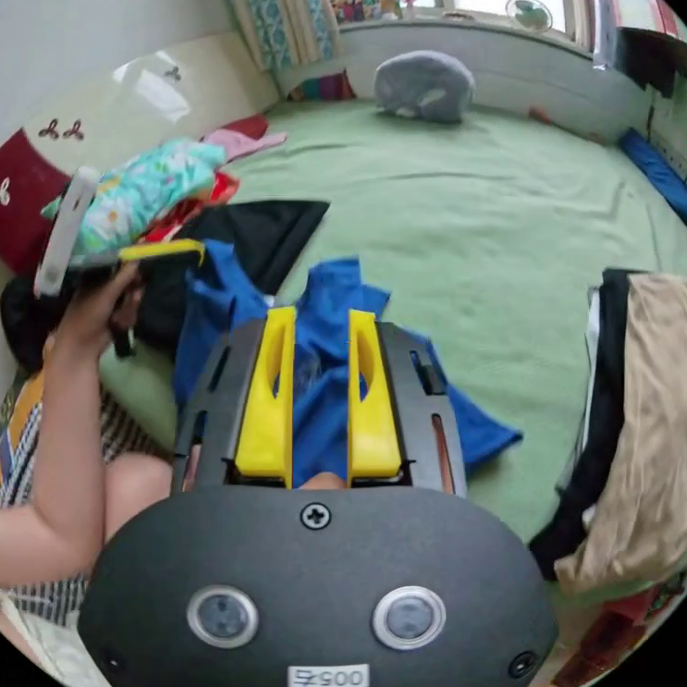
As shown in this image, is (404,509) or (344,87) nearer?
(404,509)

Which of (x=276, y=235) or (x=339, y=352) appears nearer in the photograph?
(x=339, y=352)

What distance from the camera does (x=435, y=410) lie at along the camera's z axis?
0.076m

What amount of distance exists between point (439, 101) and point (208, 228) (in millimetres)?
930

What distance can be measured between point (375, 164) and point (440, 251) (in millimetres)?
363

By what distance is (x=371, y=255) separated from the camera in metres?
0.403

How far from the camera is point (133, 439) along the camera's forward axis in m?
0.497

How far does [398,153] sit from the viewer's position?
593 mm

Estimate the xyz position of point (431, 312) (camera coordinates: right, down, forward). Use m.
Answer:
(0.120, -0.040, 0.341)

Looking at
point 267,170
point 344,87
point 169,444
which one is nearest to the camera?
point 169,444

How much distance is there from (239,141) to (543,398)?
3.924ft

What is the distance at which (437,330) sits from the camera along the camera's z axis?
327 mm

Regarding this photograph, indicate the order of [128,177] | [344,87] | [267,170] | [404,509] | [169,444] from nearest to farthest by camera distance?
[404,509]
[169,444]
[128,177]
[267,170]
[344,87]

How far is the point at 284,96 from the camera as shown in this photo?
107.4 cm

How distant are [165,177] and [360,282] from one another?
57.8cm

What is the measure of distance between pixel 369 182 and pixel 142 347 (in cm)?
59.3

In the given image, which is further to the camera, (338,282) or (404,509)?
(338,282)

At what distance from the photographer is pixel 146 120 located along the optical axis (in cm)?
54.6

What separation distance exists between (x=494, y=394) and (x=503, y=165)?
0.641m

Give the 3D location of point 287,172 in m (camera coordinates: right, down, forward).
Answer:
(-0.154, -0.485, 0.625)

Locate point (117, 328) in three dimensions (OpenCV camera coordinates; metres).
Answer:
(-0.225, -0.010, 0.197)

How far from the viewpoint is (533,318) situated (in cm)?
30.6

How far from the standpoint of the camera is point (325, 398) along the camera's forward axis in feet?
0.939
